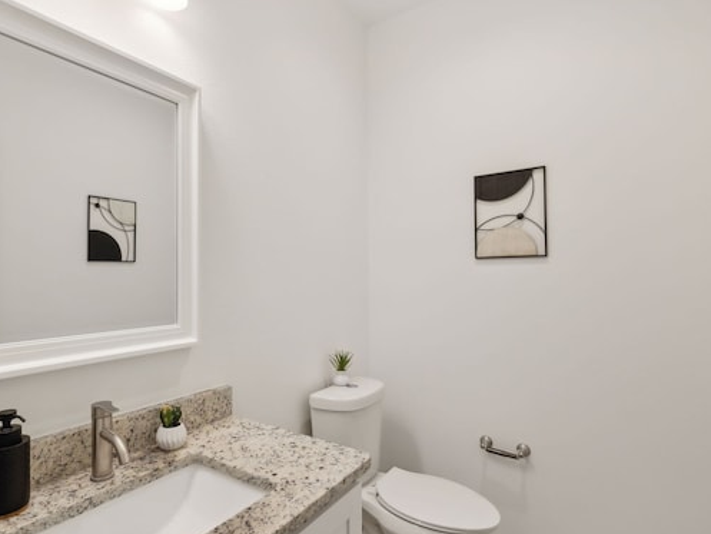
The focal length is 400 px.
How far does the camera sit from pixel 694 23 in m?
1.52

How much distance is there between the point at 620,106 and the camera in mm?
1604

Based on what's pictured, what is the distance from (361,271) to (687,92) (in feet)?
4.52

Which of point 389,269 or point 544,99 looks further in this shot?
point 389,269

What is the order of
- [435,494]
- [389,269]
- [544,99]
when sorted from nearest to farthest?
1. [435,494]
2. [544,99]
3. [389,269]

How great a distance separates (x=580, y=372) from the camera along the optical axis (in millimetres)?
1634

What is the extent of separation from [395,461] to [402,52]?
2.05 m

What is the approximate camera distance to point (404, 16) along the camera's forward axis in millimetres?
2064

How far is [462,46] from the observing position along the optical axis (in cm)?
191

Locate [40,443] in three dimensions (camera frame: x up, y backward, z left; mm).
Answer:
(-374, -779, 670)

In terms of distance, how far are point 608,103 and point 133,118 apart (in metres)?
1.65

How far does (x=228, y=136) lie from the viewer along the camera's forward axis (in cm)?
130

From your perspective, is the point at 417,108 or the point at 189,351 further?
the point at 417,108

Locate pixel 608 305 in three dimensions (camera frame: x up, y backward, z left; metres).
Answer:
(-0.15, -1.60, -0.94)

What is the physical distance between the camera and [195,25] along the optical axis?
120cm

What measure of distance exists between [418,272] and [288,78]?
40.8 inches

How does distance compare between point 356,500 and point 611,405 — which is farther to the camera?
point 611,405

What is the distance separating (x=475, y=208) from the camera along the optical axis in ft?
6.07

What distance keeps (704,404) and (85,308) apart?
193 cm

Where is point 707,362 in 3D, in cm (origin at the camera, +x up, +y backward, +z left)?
(-33, -146, -117)

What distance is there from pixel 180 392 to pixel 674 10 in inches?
81.8

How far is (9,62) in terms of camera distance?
2.59 ft

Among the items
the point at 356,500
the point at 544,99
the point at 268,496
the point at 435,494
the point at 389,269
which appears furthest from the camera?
the point at 389,269
